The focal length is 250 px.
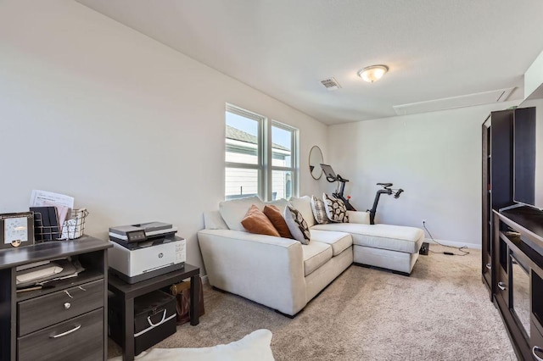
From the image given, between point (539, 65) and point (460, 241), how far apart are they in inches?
111

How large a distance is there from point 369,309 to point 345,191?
11.0 feet

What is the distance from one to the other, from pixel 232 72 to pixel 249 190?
151 centimetres

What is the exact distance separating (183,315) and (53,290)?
0.96 meters

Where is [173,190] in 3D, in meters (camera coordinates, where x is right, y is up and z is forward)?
(-0.95, -0.09, 2.44)

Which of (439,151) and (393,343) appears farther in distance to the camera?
(439,151)

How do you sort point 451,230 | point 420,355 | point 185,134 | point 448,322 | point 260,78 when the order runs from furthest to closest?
point 451,230 > point 260,78 > point 185,134 > point 448,322 > point 420,355

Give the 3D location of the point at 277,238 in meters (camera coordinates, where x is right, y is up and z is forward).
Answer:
(0.06, -0.51, 2.21)

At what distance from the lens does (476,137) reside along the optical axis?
409cm

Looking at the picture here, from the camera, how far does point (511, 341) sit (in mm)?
1709

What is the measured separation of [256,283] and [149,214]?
1124 mm

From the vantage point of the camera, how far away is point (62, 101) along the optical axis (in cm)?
175

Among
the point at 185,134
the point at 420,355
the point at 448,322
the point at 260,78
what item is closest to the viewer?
the point at 420,355

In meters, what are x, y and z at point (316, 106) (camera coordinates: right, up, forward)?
(0.74, 1.24, 4.21)

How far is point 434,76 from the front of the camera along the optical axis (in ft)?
9.80

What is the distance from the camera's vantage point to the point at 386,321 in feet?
6.62

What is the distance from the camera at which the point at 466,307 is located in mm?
2240

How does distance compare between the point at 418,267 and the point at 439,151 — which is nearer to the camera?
the point at 418,267

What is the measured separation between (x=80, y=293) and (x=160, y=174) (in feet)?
3.88

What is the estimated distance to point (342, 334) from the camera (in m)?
1.85

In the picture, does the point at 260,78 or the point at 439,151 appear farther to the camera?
the point at 439,151

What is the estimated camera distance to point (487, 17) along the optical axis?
6.23 ft

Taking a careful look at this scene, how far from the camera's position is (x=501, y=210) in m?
2.12
